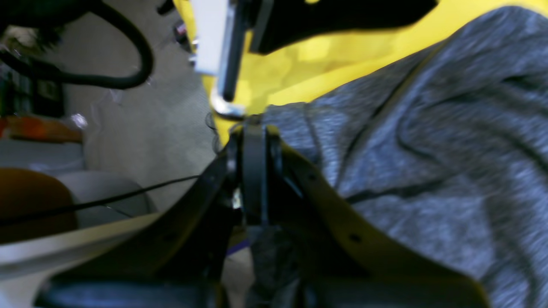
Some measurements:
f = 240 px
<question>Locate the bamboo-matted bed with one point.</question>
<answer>not in view</answer>
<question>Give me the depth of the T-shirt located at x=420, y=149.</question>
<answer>14.1 cm</answer>
